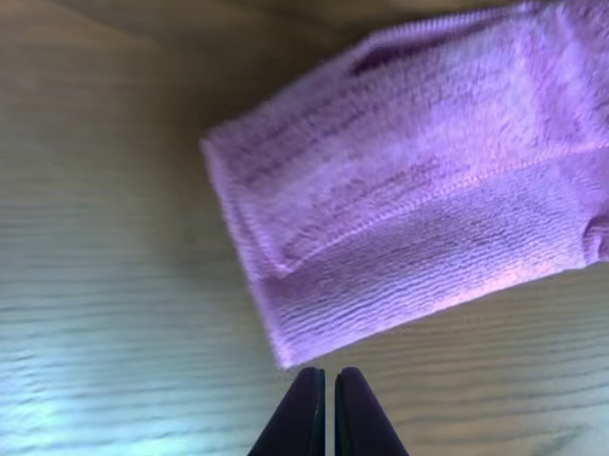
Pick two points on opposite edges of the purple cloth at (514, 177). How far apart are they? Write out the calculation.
True size ≈ 11.9 cm
Endpoints: (479, 11), (536, 278)
Apparent size = √((536 − 479)² + (278 − 11)²) = 273 px
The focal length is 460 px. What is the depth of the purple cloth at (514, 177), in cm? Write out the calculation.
Depth = focal length × true size / apparent size = 460 × 11.9 / 273 = 20.1 cm
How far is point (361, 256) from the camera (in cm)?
18.0
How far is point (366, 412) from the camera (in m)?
0.072
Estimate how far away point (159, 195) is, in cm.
16.5
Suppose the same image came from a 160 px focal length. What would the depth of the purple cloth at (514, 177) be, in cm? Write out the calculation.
Depth = focal length × true size / apparent size = 160 × 11.9 / 273 = 7.0 cm
